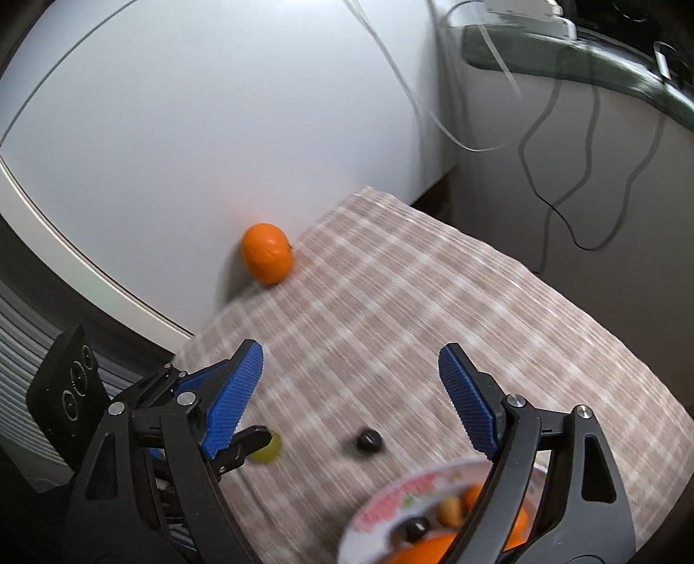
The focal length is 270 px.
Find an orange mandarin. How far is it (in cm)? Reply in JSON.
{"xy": [266, 253], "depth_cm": 29.2}
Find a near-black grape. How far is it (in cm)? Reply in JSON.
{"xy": [369, 441], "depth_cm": 17.9}
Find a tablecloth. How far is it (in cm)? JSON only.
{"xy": [391, 304], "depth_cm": 26.2}
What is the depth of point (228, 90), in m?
0.22
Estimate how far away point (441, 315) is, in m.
0.24
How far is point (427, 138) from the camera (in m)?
0.44
